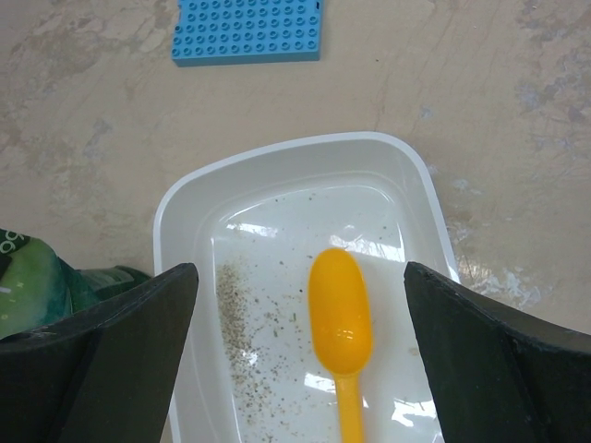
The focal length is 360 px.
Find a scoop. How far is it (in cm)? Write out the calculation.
Pixel: (340, 309)
Endpoints: (313, 348), (373, 342)
Size in the image = √((373 - 313)² + (348 - 342)²) = 60 px
True size ≈ 5.9 cm
Depth = focal length · true size / size in the image = 360 · 5.9 / 60 = 35.4 cm
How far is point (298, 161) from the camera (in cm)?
37.2
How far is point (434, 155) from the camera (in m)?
0.40
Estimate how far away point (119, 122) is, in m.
0.48
